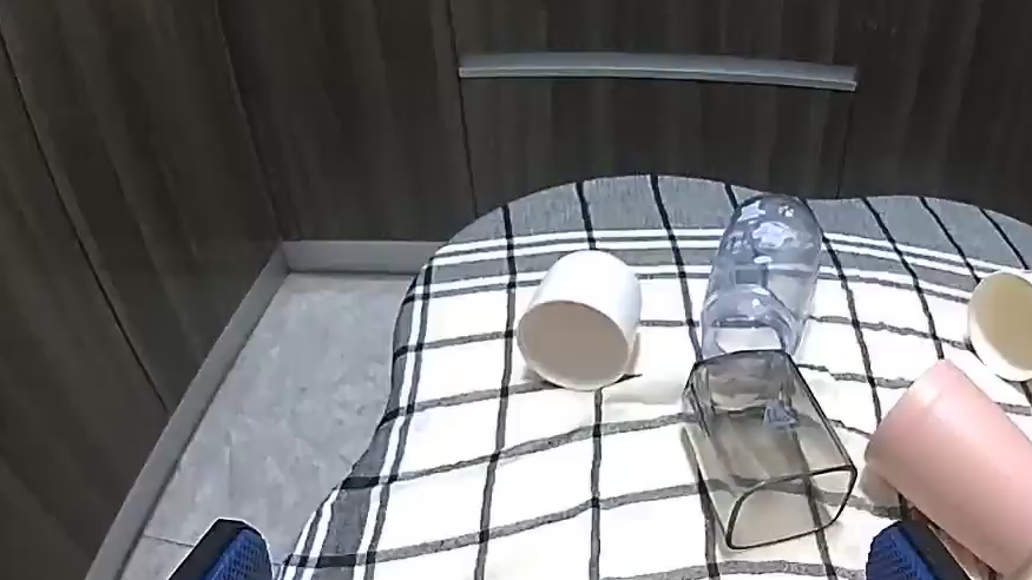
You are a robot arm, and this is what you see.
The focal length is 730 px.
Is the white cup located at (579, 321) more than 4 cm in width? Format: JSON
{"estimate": true}

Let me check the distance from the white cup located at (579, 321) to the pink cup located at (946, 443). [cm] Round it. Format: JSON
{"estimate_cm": 21}

